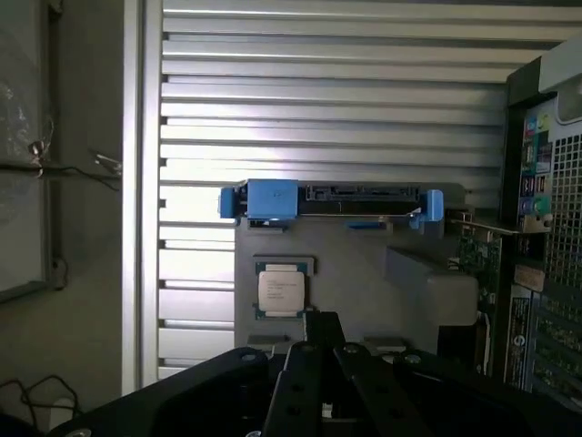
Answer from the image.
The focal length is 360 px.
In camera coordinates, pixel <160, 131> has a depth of 0.35 metres.
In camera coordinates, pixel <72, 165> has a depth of 1.15 metres.
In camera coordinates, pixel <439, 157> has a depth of 0.34 metres.
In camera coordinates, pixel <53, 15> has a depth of 1.13 metres.
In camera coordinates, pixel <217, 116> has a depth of 0.34 metres.
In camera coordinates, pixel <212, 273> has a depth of 0.35 metres.
